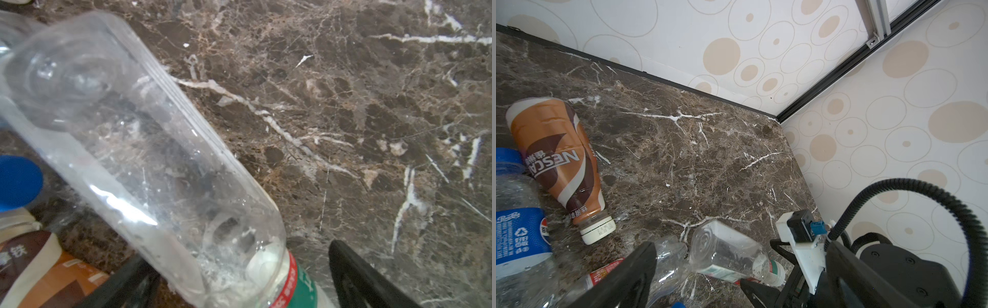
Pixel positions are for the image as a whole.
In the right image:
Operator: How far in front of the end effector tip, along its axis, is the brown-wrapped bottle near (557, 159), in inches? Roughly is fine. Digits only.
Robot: 4
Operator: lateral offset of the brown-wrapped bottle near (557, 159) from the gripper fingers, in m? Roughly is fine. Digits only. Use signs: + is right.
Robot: -0.20
